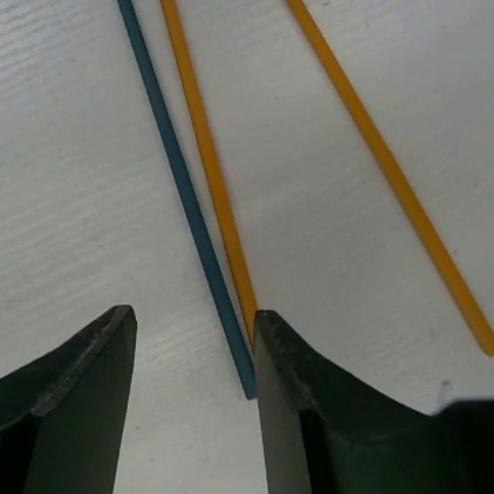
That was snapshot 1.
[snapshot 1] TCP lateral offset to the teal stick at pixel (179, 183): 7 mm to the left
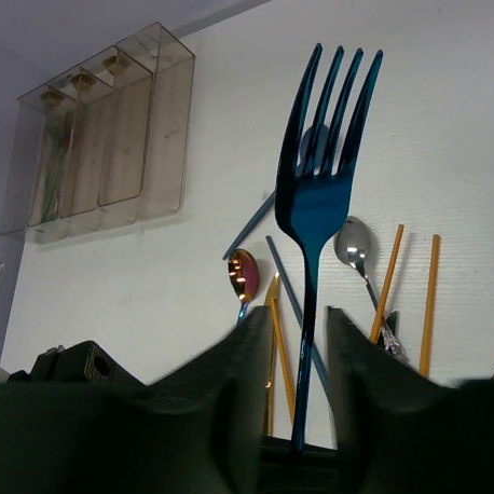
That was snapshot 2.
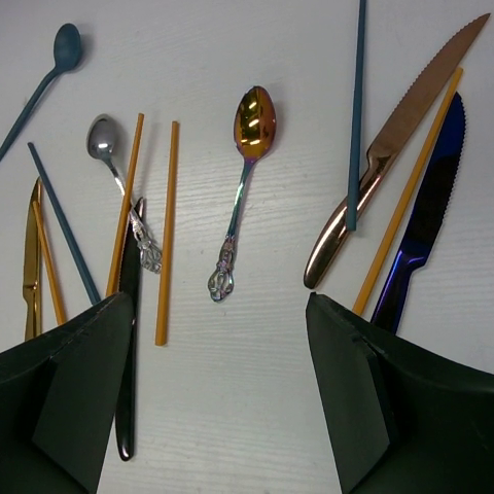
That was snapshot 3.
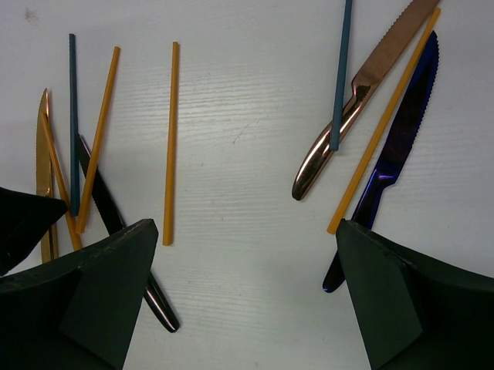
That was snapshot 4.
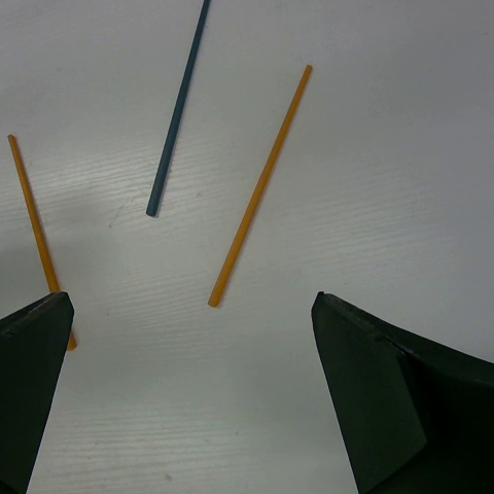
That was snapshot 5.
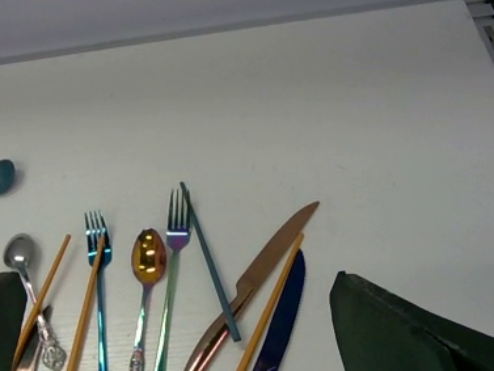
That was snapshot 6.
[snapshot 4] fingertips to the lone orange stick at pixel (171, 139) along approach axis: 131 mm
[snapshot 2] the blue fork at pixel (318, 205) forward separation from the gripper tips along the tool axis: 26 mm
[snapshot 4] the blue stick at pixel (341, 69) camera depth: 234 mm
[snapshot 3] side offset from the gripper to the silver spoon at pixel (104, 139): 101 mm to the left
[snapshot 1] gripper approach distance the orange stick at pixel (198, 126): 74 mm
